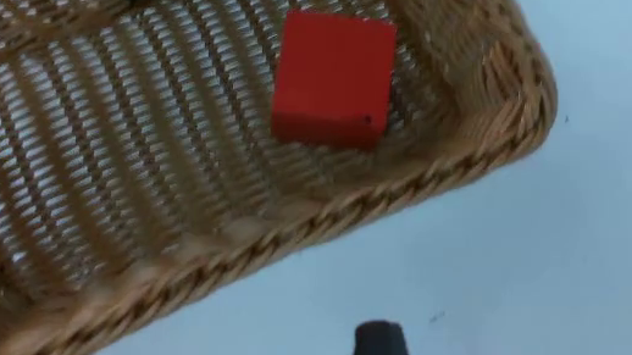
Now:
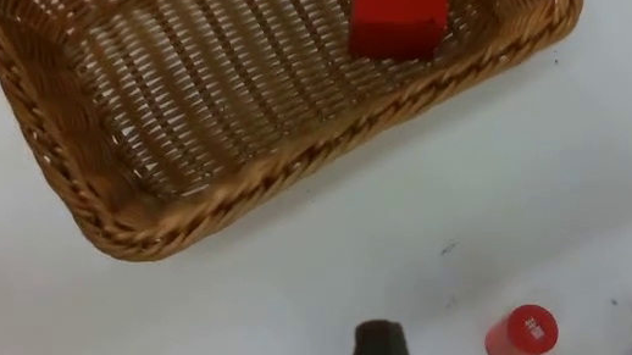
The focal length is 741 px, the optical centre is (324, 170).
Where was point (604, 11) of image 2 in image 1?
[625, 61]
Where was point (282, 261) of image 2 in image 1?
[264, 321]
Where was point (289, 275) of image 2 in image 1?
[271, 336]
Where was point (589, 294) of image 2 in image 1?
out of view
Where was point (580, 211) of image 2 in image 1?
[579, 283]
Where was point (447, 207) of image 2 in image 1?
[440, 272]
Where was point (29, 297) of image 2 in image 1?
hidden
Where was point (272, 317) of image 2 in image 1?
out of view
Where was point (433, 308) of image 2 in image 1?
out of view
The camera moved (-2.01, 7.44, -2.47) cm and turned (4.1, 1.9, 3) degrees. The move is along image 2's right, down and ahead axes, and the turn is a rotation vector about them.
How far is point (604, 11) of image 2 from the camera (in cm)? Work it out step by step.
In image 1: (625, 61)
Lens distortion: small
With the camera's turn undone = (625, 61) rotated by (-4.1, -1.9, -3) degrees = (590, 101)
Shift in y = 101 - 11 = 90 px
Pixels from centre = 101 - 170 = -69 px
Depth = (focal length * move down - pixels from centre * move ahead) / shift = (741 * 7.44 - (-69) * (-2.47)) / 90 = (5513.04 - 170.43) / 90 = 5342.61 / 90 = 59.4 cm
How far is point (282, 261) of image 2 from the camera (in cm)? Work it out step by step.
In image 1: (264, 321)
Lens distortion: small
With the camera's turn undone = (264, 321) rotated by (-4.1, -1.9, -3) degrees = (247, 381)
Shift in y = 381 - 261 = 120 px
Pixels from centre = 381 - 170 = 211 px
Depth = (focal length * move down - pixels from centre * move ahead) / shift = (741 * 7.44 - 211 * (-2.47)) / 120 = (5513.04 - (-521.17)) / 120 = 6034.21 / 120 = 50.3 cm
